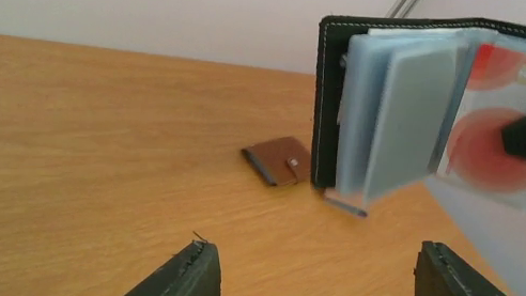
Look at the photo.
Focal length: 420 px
### hey, is the gripper to the right of the white VIP card located at (512,83) right now?
A. Yes
B. No
B. No

### The card holder located at (338,29) doesn't move. Which way, right or left, does the white VIP card located at (512,83) need to travel in the image to reach it?
A. left
B. right
A. left

### The white VIP card located at (512,83) won't move. To reach it, does the card holder located at (338,29) go up or down in the image?
A. up
B. down
B. down

